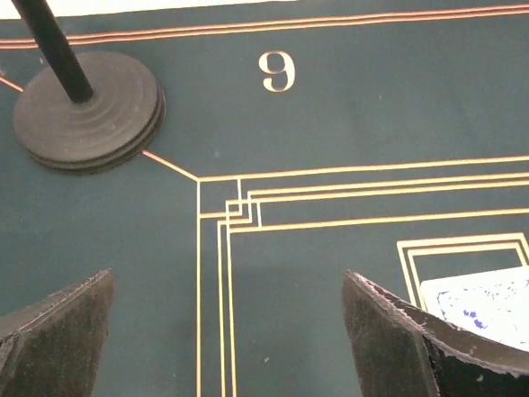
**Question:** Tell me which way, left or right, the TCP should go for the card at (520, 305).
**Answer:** right

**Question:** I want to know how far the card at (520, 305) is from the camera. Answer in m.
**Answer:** 0.215

